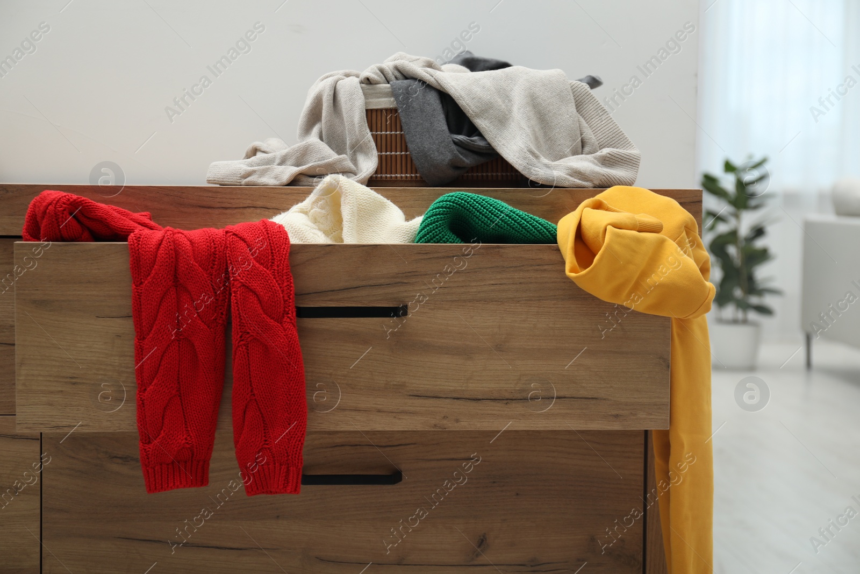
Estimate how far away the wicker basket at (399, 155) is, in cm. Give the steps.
Opposite edges: (368, 180), (527, 182)
Physical size ≈ 27.8 cm
Apparent size = √((527 - 368)² + (182 - 180)²) = 159 px
Focal length ≈ 560 px
Distance from the camera = focal length · physical size / apparent size = 560 · 27.8 / 159 = 97.9 cm
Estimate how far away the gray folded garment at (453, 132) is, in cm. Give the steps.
Opposite edges: (453, 57), (452, 182)
Physical size ≈ 21.0 cm
Apparent size = √((453 - 452)² + (182 - 57)²) = 125 px
Distance from the camera = focal length · physical size / apparent size = 560 · 21.0 / 125 = 94.1 cm
